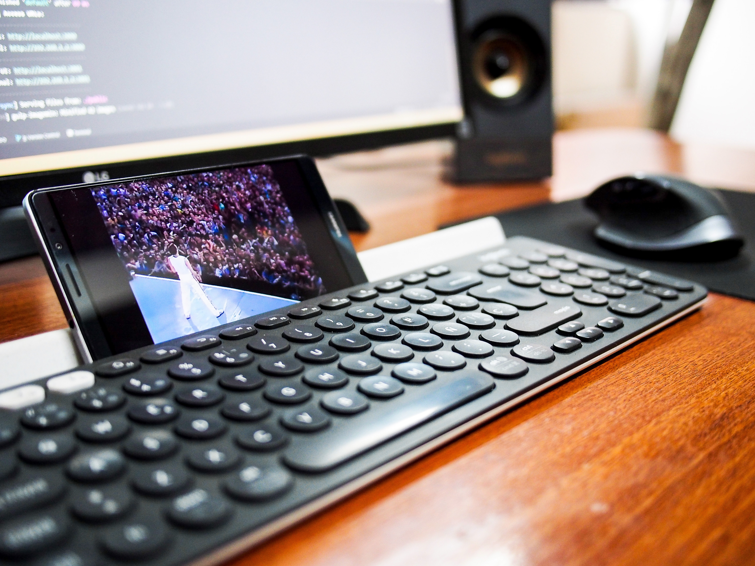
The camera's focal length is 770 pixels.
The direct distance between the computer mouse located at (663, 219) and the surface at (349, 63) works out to 224 mm.
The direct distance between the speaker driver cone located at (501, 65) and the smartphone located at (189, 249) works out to 442 mm.
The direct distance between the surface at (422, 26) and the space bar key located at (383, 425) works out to 390 mm.
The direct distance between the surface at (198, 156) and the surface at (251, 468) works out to 237 mm.
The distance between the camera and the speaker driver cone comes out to 690 mm.
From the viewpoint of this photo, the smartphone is 335 mm away.
